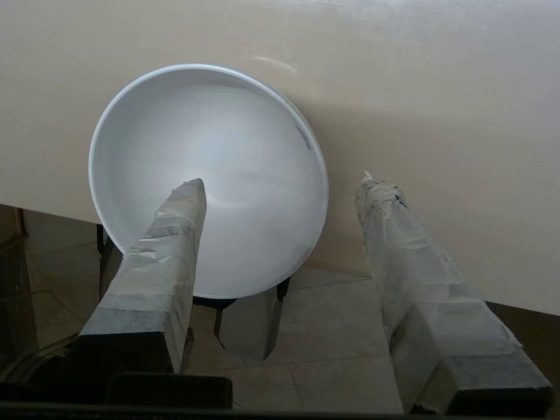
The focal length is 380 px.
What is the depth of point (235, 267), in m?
0.206
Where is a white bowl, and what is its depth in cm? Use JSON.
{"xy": [196, 123], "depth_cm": 20.0}
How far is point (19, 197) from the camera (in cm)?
26.5
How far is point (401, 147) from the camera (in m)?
0.208
